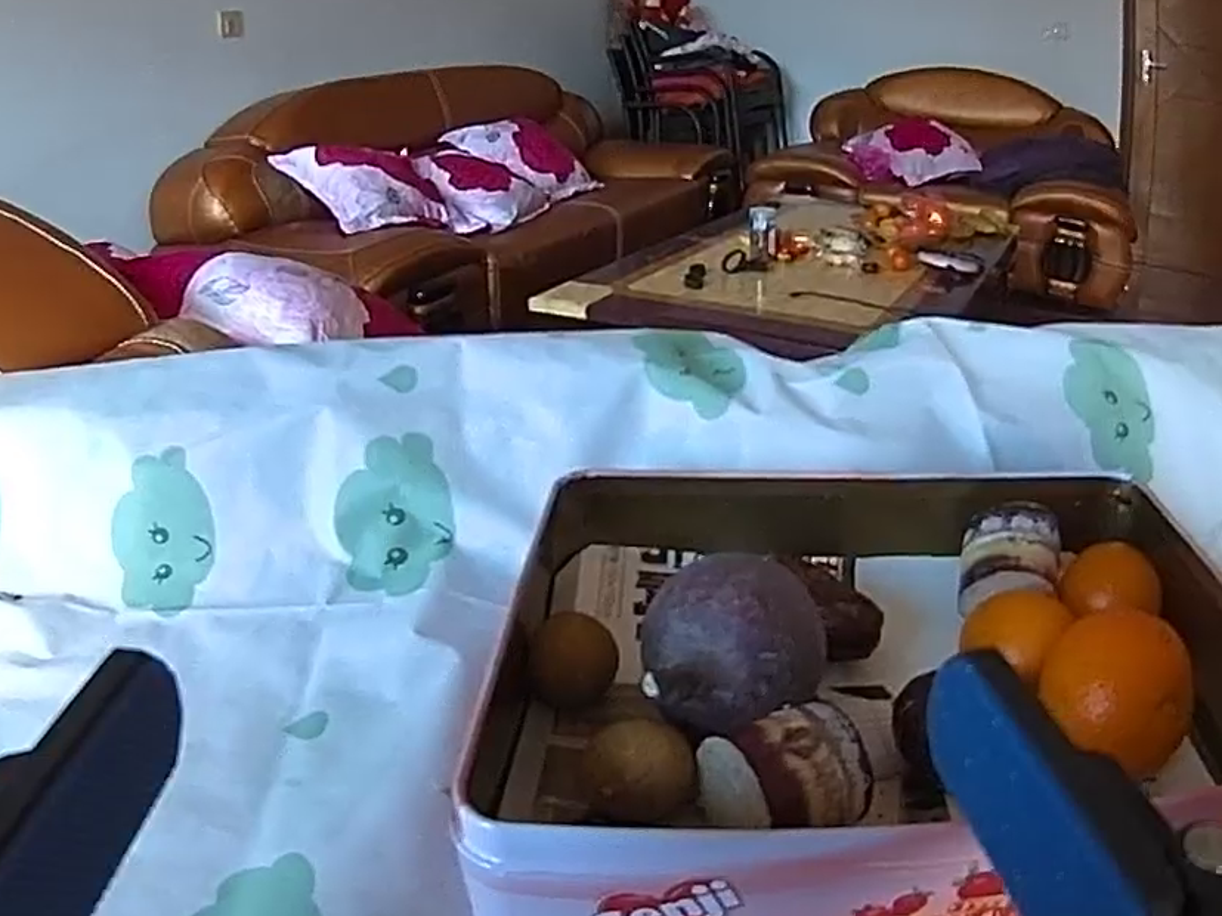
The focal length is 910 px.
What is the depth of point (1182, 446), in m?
0.31
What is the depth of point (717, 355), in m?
0.35
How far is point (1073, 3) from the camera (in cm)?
340.7
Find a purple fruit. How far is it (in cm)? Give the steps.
Location: (729, 638)
Edges: (644, 677), (816, 601)
Span in the image = sqrt((816 - 644)^2 + (677 - 601)^2) = 188 px
Physical span ≈ 4.7 cm
Distance = focal length * physical span / span in the image = 910 * 4.7 / 188 = 22.8 cm
